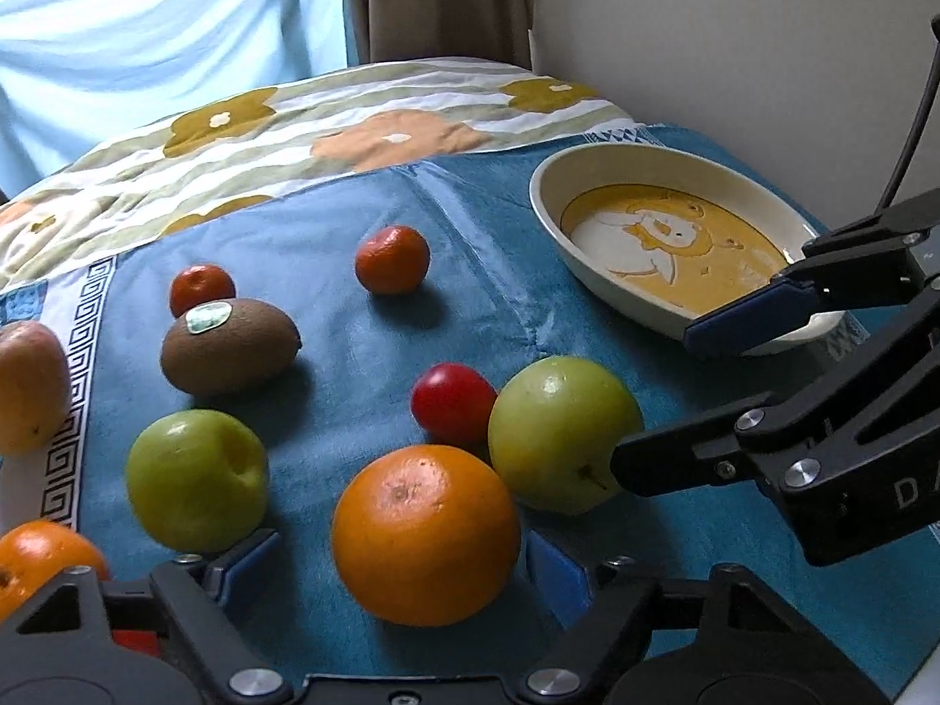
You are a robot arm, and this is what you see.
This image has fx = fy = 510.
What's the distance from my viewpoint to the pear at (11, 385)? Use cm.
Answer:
18.5 centimetres or so.
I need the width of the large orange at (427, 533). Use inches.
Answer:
About 2.1 inches across.
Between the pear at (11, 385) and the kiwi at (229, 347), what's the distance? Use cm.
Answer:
11.4 centimetres
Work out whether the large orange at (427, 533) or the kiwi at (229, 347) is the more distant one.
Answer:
Farther: the kiwi
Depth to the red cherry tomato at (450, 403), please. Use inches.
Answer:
7.5 inches or so.
